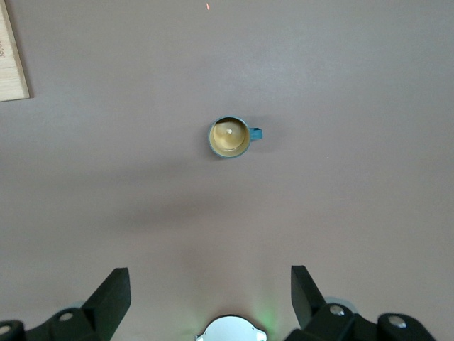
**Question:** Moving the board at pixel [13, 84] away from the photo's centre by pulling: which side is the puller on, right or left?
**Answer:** left

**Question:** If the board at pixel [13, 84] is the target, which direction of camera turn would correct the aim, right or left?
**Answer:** left

